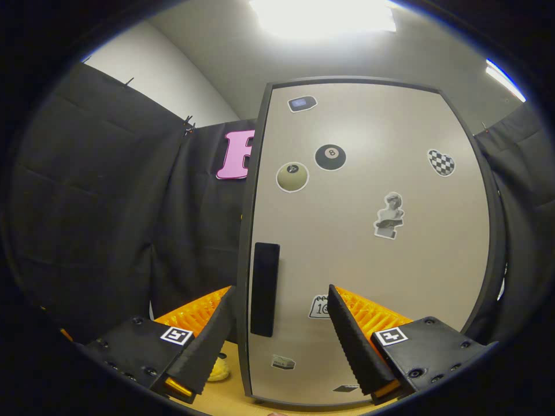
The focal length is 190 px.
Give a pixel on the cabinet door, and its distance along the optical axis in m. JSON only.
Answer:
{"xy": [375, 243], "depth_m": 0.199}

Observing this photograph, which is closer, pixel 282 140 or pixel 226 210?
pixel 282 140

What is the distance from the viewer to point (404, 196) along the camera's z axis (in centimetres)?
19.6

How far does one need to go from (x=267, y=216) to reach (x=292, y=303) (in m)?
0.138

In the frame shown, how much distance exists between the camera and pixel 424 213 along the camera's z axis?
0.597 feet

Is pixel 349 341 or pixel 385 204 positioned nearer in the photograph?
pixel 349 341

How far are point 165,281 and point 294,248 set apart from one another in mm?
959

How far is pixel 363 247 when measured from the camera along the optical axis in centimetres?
20.3

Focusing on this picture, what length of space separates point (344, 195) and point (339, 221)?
40mm

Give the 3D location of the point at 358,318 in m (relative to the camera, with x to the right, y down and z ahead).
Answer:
(0.051, 0.079, 0.090)

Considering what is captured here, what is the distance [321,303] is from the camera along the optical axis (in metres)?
0.203

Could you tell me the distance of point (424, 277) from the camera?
0.164m

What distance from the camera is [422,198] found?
0.610 ft

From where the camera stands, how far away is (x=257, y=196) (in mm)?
266

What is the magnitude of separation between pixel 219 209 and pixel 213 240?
166mm

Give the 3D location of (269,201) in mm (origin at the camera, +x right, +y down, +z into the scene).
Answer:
(-11, -10, 258)

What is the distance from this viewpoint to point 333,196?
230 millimetres

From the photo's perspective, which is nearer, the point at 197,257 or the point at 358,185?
the point at 358,185
